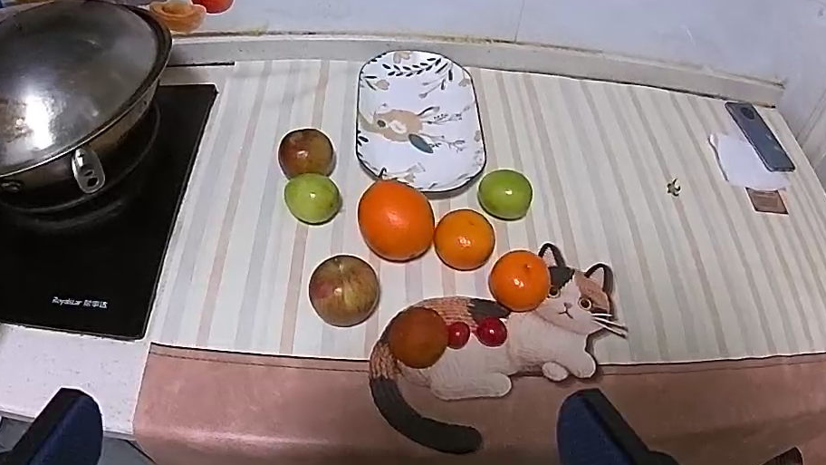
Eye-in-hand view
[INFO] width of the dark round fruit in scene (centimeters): 5.6
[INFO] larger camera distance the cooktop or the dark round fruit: cooktop
